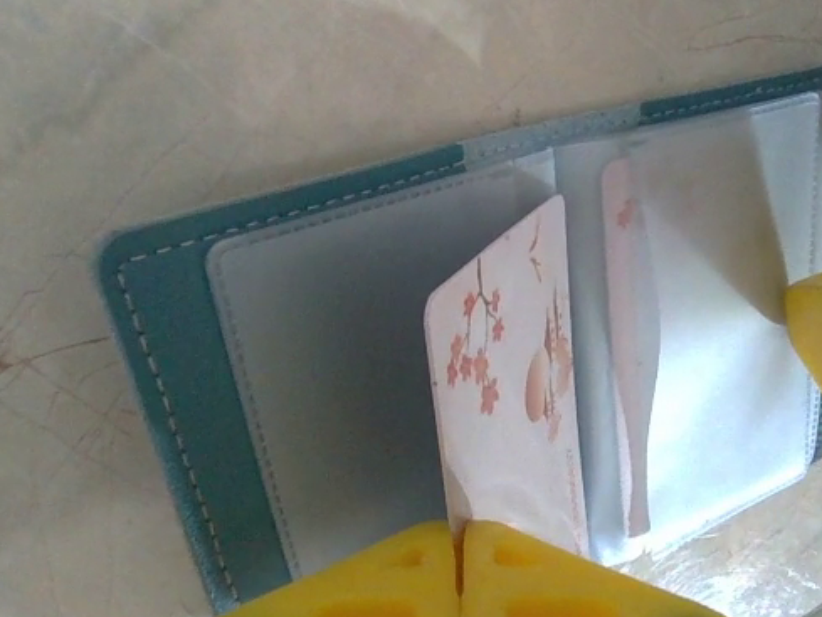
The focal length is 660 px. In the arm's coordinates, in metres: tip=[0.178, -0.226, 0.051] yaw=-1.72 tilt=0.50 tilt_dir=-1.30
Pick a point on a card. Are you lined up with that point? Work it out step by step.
Card: at (500, 326)
Where the gripper would land: (374, 454)
Gap right in the image ≈ 0.017 m
Gap up in the image ≈ 0.027 m
Image right, in the arm's axes = (cos(yaw), sin(yaw)) = (cos(-1.72), sin(-1.72)) = (-0.149, -0.989)
Image up, in the arm's axes = (-sin(yaw), cos(yaw)) = (0.989, -0.149)
Move = gap right * image right + gap up * image up = 0.017 * (-0.149, -0.989) + 0.027 * (0.989, -0.149) = (0.024, -0.021) m
Target = tip + move = (0.178, -0.226) + (0.024, -0.021) = (0.202, -0.247) m
Length of the move = sqrt(0.024^2 + (-0.021)^2) = 0.032 m
Lined up (within 0.02 m)? 0.032 >= 0.02, so no
